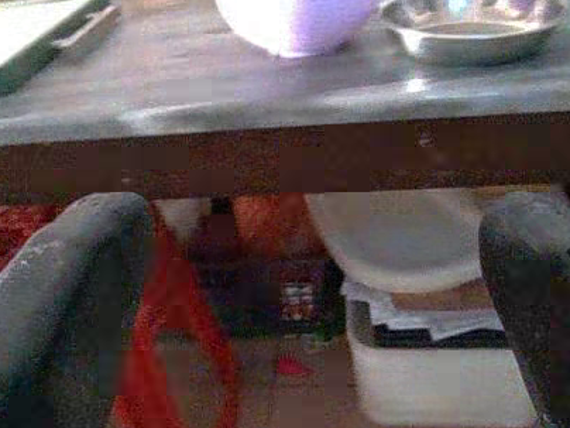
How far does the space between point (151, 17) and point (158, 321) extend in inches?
14.18

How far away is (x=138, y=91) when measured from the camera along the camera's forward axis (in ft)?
1.450

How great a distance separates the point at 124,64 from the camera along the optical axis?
498mm

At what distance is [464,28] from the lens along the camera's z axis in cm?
44.6

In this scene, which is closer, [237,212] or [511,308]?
[511,308]

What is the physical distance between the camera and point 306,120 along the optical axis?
1.294 feet

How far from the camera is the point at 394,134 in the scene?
1.298 feet

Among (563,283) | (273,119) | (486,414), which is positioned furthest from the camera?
(486,414)

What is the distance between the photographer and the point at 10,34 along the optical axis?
54.6 cm

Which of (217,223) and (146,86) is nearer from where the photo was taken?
(146,86)

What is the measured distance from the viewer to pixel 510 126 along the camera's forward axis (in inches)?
15.15

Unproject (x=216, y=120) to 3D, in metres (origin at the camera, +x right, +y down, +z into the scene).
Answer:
(-0.049, -0.066, 0.401)

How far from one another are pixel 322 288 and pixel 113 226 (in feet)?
3.406

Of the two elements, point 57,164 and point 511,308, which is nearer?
point 511,308

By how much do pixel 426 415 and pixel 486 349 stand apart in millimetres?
195

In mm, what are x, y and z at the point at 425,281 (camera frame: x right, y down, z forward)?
(205, 99, 852)

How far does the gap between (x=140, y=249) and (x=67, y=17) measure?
0.567 meters

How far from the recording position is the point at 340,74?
1.386 feet

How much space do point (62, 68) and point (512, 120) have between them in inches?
14.97

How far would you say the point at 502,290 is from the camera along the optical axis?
0.312ft

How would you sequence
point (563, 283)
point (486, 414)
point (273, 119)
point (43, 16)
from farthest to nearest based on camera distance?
point (486, 414), point (43, 16), point (273, 119), point (563, 283)

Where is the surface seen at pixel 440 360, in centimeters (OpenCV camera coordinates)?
(23.4, 22.1, 87.7)
